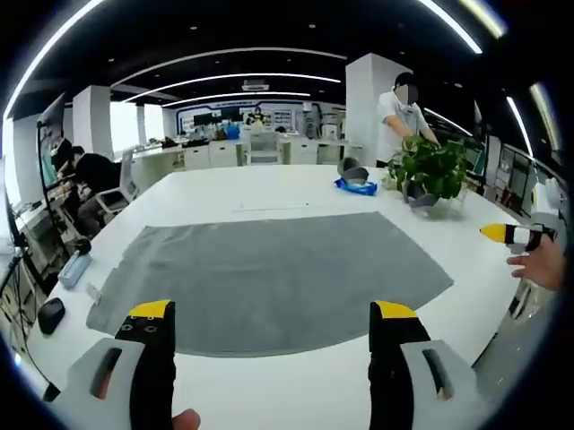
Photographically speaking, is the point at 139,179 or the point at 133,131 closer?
the point at 139,179

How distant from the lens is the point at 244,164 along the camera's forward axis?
2.78 meters

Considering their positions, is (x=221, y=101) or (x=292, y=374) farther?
(x=221, y=101)

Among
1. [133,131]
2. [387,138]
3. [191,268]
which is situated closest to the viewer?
[191,268]

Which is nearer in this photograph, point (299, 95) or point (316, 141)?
point (316, 141)

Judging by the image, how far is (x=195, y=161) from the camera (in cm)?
255.2

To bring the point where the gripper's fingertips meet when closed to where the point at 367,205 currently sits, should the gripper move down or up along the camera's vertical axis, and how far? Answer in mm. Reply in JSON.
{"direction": "up", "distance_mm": 94}

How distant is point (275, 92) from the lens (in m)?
5.21

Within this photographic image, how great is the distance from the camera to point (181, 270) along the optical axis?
1.053ft

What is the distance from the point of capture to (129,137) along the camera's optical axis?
3.78m

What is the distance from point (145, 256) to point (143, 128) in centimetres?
636.1

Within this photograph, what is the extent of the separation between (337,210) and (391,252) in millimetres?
225

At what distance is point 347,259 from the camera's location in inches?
14.08

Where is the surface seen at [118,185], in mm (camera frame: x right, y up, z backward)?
(-1601, 323, -1370)

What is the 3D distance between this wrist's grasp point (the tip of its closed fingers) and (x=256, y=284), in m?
0.19

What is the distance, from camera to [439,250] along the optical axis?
35.9 centimetres

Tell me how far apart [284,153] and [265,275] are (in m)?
2.67

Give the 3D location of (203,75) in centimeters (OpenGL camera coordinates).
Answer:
(-213.0, 397.3, -387.1)

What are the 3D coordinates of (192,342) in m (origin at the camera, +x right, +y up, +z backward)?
(-0.116, -0.166, -0.194)

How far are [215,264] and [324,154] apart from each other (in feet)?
12.67

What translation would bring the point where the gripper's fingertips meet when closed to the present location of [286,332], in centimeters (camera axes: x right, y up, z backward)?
(1.2, -10.2, -9.6)

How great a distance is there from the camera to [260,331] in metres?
0.22

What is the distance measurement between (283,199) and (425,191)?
56.4cm

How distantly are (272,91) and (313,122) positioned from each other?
3.16 m

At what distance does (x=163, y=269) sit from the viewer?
0.32 m

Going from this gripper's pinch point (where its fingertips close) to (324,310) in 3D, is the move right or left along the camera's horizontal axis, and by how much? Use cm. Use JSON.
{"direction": "right", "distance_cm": 6.8}

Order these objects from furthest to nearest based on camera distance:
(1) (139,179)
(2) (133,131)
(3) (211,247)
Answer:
1. (2) (133,131)
2. (1) (139,179)
3. (3) (211,247)
